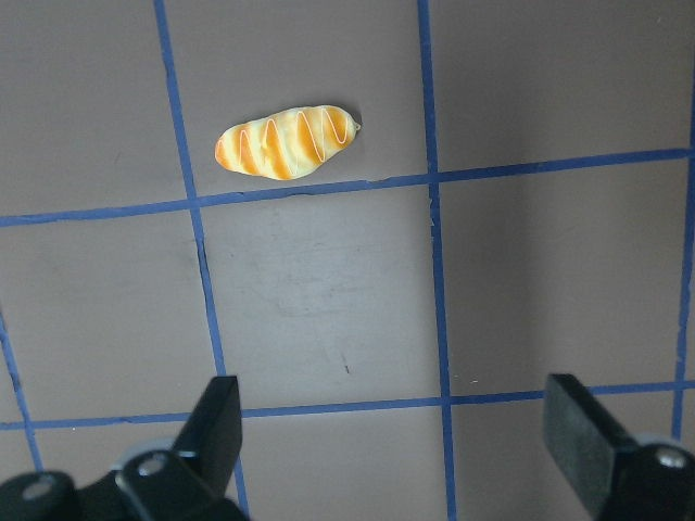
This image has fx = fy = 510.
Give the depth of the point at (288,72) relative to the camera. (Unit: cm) Close to 47.4 centimeters.
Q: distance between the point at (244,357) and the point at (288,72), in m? Roughly 0.297 meters.
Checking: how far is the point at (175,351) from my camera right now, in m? Somewhere near 0.554 meters.
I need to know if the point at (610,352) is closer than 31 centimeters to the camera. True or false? false
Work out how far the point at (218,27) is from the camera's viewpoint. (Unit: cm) Maybe 46.8 centimeters.
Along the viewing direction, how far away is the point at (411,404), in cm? Roughly 55.1 centimeters from the viewpoint.
